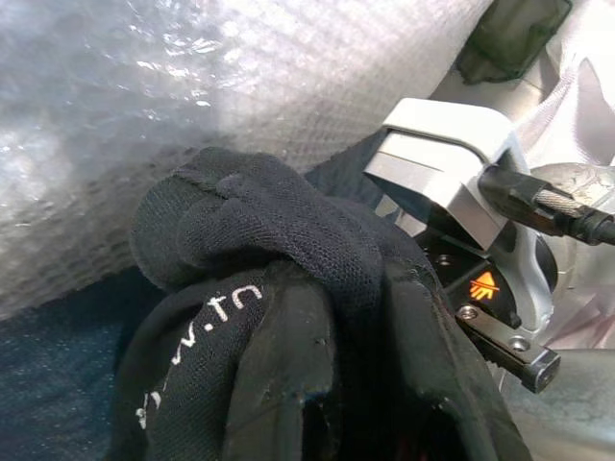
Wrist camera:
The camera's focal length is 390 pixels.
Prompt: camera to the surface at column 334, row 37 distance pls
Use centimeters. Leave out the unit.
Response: 15.7

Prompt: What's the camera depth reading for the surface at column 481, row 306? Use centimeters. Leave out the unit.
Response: 13.1

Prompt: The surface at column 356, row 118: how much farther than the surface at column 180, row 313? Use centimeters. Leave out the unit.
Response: 13.2

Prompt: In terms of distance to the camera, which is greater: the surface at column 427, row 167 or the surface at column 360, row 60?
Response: surface at column 360, row 60

